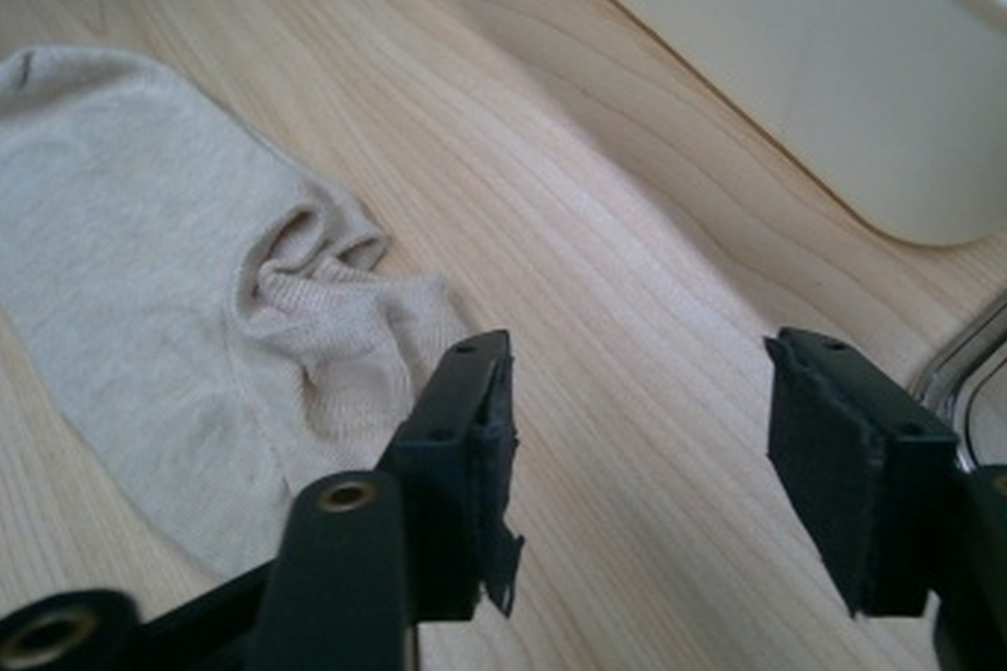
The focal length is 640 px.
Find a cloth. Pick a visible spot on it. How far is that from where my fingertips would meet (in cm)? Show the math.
Where the fingertips would meet: pixel (638, 369), depth ≈ 11.2 cm
Cloth: pixel (237, 354), depth ≈ 16.8 cm
Forward = object depth − fingertip depth = 16.8 − 11.2 = 5.6 cm
Right of the fingertips ≈ -10.1 cm
Down from the fingertips ≈ -0.1 cm
Total distance = √(forward² + right² + down²) = √(5.6² + (-10.1)² + (-0.1)²) = 11.5 cm
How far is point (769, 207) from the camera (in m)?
0.178
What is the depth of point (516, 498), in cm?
15.0
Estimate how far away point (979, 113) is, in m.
0.121
